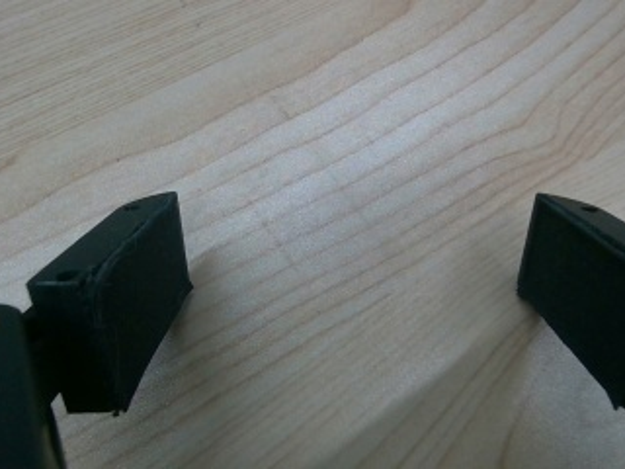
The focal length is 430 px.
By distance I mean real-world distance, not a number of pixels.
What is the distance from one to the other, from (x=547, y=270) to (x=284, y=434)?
0.066 metres

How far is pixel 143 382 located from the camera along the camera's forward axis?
9.8 centimetres

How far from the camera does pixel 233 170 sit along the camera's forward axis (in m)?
0.120

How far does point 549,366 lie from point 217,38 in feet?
0.444

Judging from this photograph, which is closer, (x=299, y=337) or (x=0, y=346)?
(x=0, y=346)

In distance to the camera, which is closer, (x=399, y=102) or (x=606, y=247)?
(x=606, y=247)

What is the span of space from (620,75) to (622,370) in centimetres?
10.8

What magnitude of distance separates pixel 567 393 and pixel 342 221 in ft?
0.220

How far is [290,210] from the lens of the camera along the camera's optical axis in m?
0.114

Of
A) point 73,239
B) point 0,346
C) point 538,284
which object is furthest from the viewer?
point 73,239

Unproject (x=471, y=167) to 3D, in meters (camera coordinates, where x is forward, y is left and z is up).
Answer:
(0.119, -0.045, 0.019)

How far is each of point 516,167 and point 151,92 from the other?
111 mm

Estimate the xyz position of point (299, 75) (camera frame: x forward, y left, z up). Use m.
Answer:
(0.133, 0.004, 0.050)

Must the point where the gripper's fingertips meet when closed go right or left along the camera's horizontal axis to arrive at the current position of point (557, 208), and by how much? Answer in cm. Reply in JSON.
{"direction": "right", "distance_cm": 4.0}

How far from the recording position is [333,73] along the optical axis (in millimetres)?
133

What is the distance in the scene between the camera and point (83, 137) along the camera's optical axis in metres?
0.124

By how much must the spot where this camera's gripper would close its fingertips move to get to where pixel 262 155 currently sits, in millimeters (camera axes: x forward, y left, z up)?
(14, 23, 18)

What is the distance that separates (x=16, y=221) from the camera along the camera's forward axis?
0.375 ft

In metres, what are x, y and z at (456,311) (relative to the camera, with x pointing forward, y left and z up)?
(0.103, -0.035, -0.019)

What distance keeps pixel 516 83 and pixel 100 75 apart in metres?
0.130

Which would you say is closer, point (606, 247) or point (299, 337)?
point (606, 247)

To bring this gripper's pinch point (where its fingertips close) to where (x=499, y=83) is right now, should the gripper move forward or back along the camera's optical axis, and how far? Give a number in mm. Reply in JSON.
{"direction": "forward", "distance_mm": 23}

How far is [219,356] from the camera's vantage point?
0.100 meters

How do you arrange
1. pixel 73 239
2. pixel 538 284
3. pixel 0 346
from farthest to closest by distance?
pixel 73 239 > pixel 538 284 > pixel 0 346

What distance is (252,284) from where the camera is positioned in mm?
107

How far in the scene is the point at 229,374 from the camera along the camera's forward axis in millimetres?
98

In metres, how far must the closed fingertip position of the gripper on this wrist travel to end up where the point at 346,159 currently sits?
0.021
